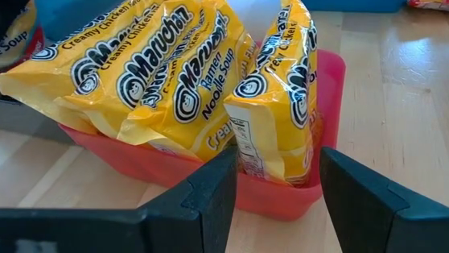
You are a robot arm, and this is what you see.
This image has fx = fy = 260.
**Question:** To line the hand up with the yellow Creamy Chicken packets at (179,68), how far left or right, and how far up or down?
**Answer:** 0.053 m left, then 0.028 m up

**Question:** How far forward, along the gripper's axis, is the yellow Creamy Chicken packets at (179,68) from the tips of the jaws?
**Answer:** 0.051 m

